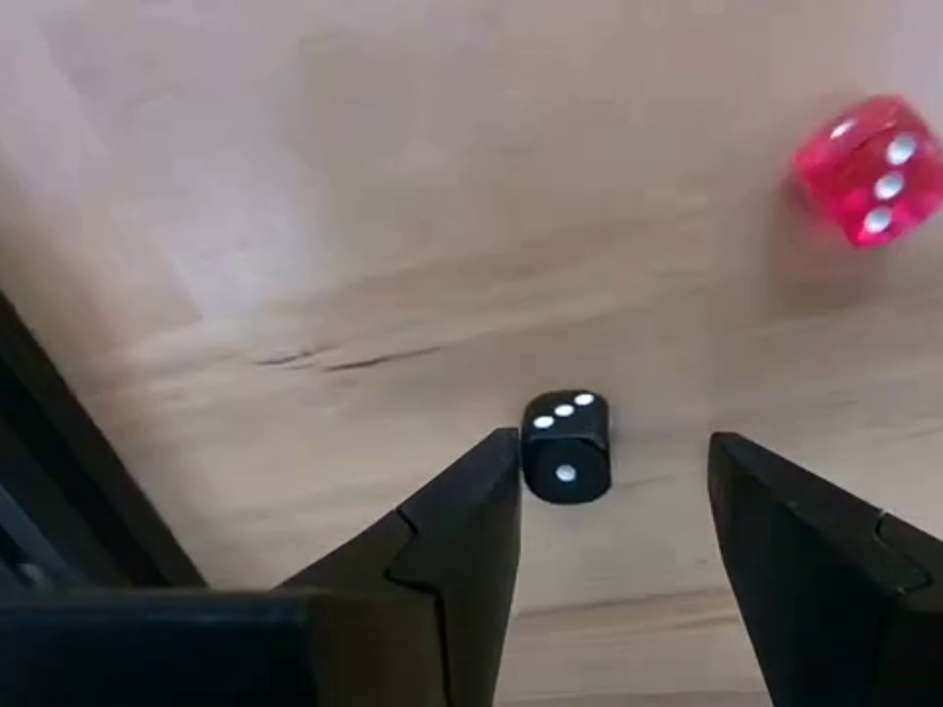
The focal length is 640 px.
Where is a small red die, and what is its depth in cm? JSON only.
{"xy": [875, 177], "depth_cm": 7.4}
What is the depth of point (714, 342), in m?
0.102
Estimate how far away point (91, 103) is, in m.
0.094
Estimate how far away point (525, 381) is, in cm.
10.9
